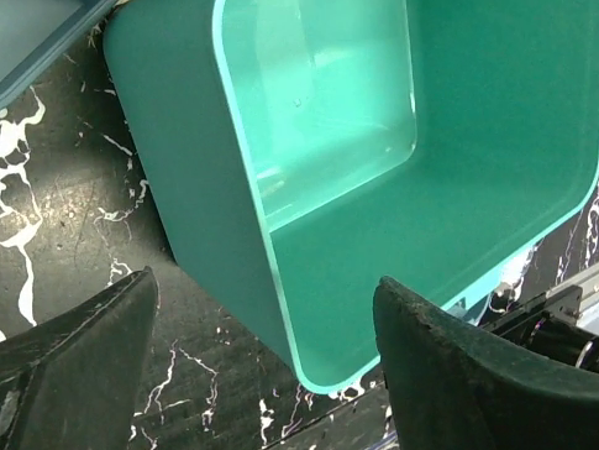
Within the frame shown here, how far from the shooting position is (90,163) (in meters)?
0.229

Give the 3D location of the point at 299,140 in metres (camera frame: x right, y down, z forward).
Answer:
(0.000, -0.052, 0.299)

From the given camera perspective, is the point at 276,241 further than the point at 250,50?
Yes

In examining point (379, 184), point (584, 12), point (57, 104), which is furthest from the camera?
point (379, 184)

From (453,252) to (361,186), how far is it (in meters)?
0.101

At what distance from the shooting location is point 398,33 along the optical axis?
1.064ft

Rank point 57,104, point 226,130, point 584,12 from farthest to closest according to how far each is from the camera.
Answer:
point 584,12 > point 57,104 > point 226,130

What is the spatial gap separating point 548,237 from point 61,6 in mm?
519

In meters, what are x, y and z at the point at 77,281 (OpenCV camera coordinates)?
(-0.114, 0.029, 0.240)

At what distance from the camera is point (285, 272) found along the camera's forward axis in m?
0.262

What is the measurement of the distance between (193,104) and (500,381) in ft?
0.379

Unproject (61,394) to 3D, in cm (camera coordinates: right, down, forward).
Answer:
(-4.0, 2.9, 7.9)

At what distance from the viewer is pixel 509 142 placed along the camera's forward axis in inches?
12.00

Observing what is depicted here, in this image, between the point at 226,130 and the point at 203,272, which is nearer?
the point at 226,130

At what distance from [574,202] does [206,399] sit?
250 mm

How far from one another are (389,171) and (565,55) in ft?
0.423

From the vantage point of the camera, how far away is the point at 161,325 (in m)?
0.277

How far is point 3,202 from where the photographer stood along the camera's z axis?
20.9 centimetres

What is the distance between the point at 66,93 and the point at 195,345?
16.3 centimetres

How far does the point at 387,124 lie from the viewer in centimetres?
34.2

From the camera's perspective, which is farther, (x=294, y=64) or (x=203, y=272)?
(x=294, y=64)

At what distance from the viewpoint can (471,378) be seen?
0.076 m

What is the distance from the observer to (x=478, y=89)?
30.8 centimetres
